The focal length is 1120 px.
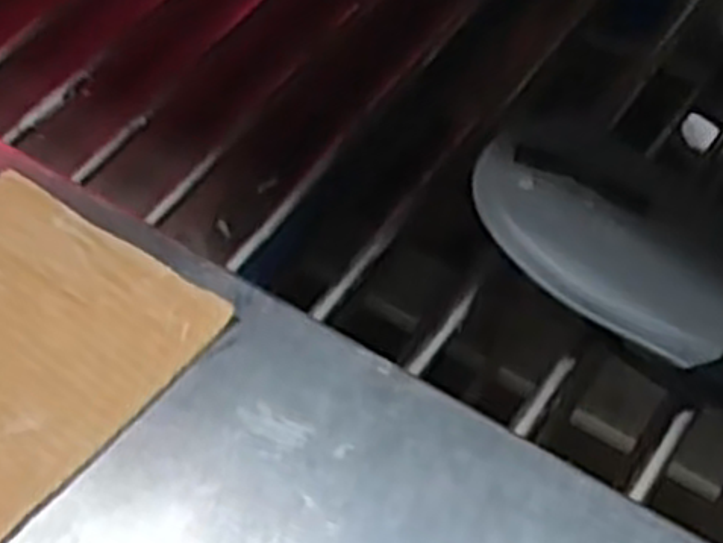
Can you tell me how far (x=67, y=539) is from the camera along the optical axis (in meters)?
0.511

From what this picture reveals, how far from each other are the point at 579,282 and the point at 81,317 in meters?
0.256

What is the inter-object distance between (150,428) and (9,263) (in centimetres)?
13.1

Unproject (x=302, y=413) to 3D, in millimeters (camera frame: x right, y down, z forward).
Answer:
(-30, 70, 556)

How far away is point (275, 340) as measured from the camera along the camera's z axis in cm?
58.3

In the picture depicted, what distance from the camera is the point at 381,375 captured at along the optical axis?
0.566 m

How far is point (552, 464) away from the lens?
542mm

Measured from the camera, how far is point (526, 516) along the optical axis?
52.2cm

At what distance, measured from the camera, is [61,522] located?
1.693 feet

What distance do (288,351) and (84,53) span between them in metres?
0.391

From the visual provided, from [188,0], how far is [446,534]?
1.831 ft

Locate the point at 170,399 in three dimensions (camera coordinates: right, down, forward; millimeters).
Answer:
(-97, 65, 560)

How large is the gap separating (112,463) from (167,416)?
3.7 centimetres

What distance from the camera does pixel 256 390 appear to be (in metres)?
0.565

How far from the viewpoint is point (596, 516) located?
1.723ft

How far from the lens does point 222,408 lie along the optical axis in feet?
1.832

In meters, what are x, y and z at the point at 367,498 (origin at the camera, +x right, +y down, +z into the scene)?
(0.002, 0.104, 0.522)

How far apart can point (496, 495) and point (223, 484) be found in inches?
4.98
